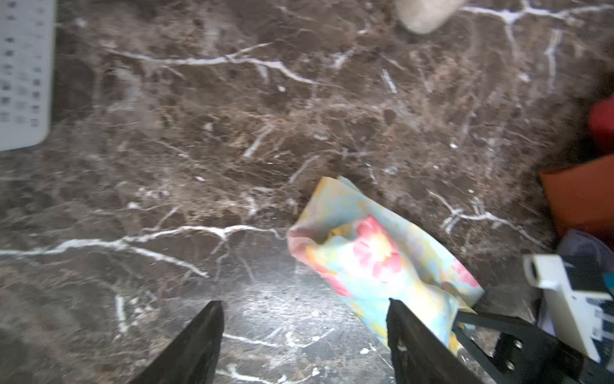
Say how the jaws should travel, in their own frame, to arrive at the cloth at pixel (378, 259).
Right by 2.2 inches, down by 1.2 inches, forward by 2.4 inches
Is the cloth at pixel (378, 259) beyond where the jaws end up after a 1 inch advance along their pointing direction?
Yes
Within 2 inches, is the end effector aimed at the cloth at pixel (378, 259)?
No
